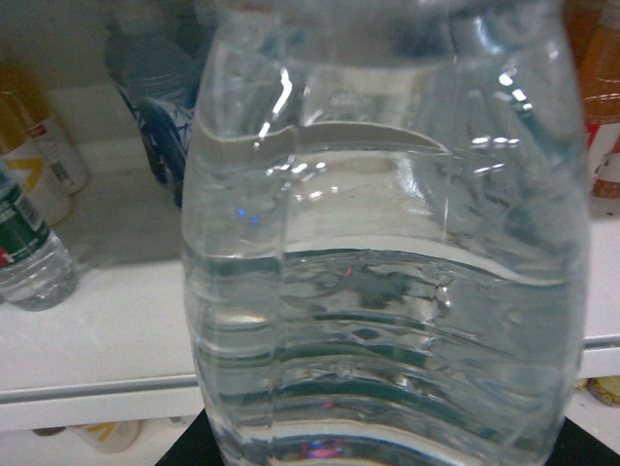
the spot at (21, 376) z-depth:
318 millimetres
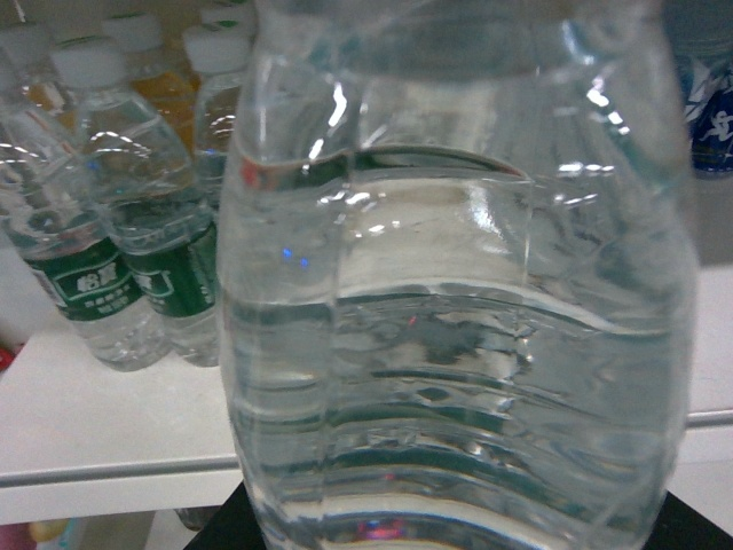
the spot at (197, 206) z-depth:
277 millimetres
